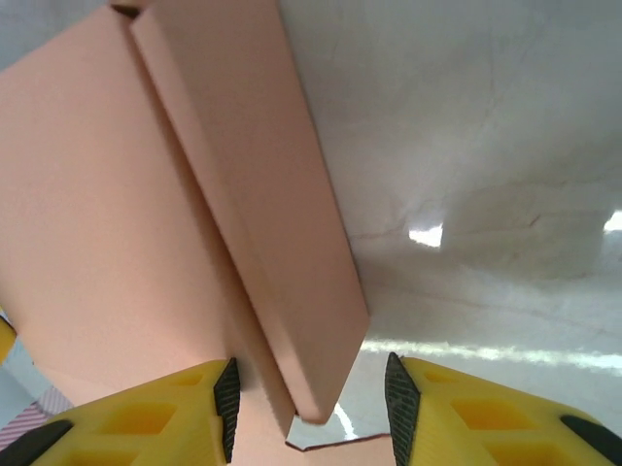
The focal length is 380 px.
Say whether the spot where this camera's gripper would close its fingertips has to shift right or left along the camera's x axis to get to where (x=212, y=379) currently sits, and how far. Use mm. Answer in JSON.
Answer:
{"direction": "left", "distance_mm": 20}

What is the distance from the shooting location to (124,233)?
8.8 cm

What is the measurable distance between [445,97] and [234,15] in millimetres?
47

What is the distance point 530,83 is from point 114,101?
0.079 m

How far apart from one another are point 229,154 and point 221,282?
0.087 ft

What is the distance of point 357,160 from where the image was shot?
0.330ft

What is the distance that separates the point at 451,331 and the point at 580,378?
0.035 meters

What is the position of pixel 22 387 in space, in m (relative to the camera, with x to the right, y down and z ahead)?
(-0.503, 0.273, 0.671)

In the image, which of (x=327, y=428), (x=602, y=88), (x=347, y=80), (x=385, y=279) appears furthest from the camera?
(x=327, y=428)

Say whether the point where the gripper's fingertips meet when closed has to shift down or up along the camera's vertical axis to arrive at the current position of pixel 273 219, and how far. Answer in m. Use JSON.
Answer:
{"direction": "up", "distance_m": 0.038}

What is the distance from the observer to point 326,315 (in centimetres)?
10.2

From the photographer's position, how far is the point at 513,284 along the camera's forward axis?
0.098 m

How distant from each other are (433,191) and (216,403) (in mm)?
69

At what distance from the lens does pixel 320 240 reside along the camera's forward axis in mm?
102

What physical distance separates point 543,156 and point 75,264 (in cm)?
12.2

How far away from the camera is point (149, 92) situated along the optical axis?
6.6 cm

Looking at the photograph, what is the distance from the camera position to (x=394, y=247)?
11.0cm

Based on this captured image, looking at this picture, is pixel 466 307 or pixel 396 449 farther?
pixel 466 307

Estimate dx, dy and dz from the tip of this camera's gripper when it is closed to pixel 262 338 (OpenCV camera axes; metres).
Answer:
(-0.012, -0.011, -0.003)

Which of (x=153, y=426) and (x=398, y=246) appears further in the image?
(x=398, y=246)

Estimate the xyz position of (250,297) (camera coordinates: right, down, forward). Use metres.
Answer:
(-0.012, 0.014, 0.084)

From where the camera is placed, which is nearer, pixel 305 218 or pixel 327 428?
pixel 305 218

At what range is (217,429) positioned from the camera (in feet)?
0.242

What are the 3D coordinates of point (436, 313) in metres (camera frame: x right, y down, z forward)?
(0.040, 0.024, 0.115)

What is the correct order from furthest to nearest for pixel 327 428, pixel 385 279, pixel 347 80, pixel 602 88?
pixel 327 428 → pixel 385 279 → pixel 347 80 → pixel 602 88

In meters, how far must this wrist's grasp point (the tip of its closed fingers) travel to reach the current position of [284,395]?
0.009

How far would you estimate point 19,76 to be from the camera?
8.0 cm
